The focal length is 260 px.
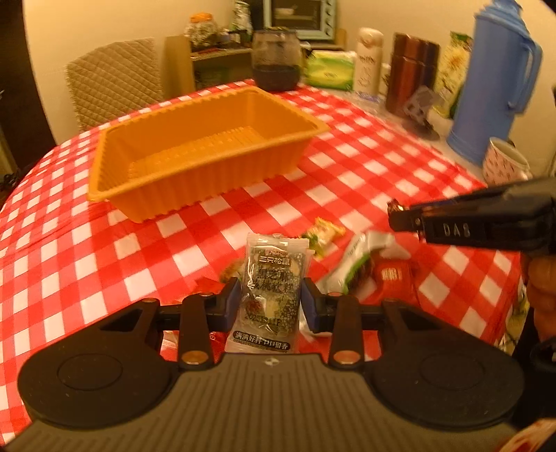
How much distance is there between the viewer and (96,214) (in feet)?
0.919

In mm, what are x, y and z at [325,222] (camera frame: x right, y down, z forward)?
(56, 3, 261)

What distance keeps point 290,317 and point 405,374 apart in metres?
0.095

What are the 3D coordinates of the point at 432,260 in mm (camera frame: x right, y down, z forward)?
(167, 43, 228)

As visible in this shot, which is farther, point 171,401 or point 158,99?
point 158,99

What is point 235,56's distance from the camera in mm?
1297

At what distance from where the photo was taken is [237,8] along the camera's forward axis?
1024 mm

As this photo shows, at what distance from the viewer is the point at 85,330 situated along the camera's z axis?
0.060 metres

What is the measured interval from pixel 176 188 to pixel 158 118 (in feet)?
0.601

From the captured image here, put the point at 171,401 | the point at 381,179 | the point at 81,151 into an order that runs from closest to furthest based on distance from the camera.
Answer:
the point at 171,401 < the point at 381,179 < the point at 81,151

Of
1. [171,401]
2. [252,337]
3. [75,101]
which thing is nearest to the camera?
[171,401]

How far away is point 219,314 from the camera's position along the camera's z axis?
0.094 metres

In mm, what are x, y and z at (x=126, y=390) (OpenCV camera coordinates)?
(-32, 38, 42)

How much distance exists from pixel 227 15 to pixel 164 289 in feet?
4.945

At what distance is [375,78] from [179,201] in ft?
1.772

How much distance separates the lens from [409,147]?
394 mm

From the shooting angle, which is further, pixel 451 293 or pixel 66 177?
pixel 66 177

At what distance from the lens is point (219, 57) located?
1.262 metres

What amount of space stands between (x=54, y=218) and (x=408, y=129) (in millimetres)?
646

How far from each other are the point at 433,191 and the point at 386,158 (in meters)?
0.094

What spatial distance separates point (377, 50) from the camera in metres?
0.473

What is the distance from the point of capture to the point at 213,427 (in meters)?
0.037

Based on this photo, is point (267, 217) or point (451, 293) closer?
point (451, 293)
